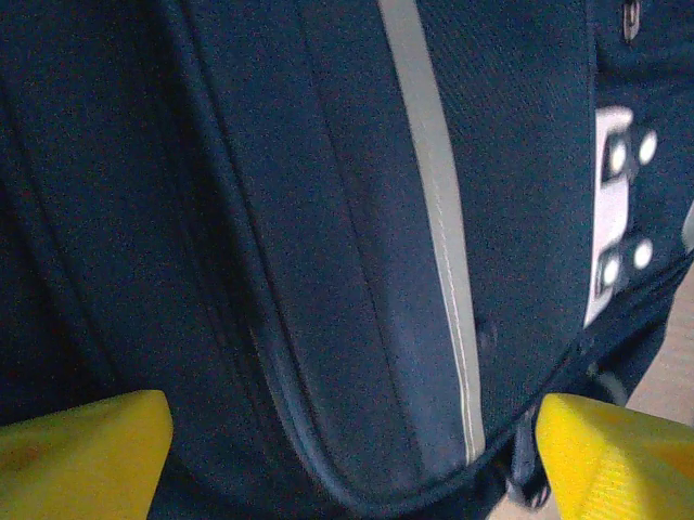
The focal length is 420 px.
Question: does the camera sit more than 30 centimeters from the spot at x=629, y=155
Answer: No.

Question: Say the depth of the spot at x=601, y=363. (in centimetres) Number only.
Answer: 26.5

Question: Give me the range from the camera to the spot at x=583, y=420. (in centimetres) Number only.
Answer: 7.6

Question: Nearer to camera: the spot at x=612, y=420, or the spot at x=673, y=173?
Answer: spot at x=612, y=420

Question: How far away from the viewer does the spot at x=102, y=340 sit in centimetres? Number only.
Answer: 9.5

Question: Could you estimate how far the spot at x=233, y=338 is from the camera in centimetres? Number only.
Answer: 10.3

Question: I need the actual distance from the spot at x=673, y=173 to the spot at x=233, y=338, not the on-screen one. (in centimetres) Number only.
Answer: 28.2

